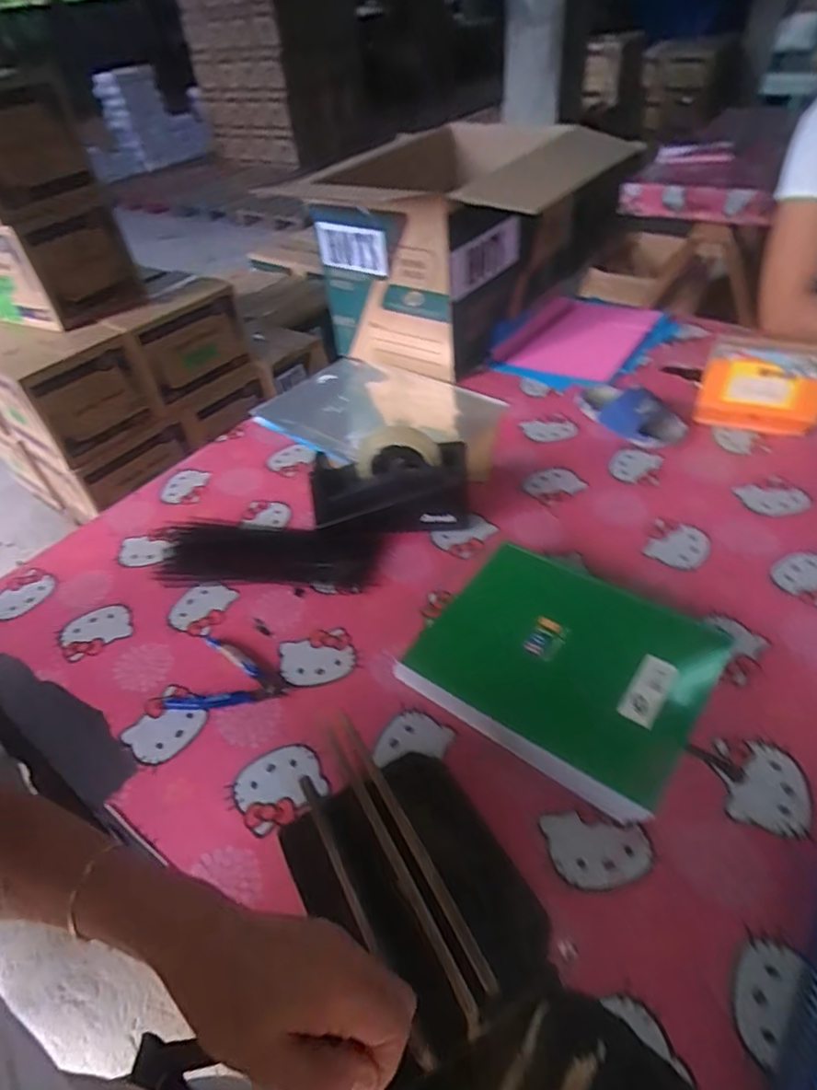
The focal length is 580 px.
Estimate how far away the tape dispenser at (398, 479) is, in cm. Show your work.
Endpoints: (310, 484), (467, 475)
Physical size ≈ 20.3 cm
Size in the image = √((467 − 310)² + (484 − 475)²) = 157 px
Distance = focal length × physical size / size in the image = 580 × 20.3 / 157 = 75.0 cm
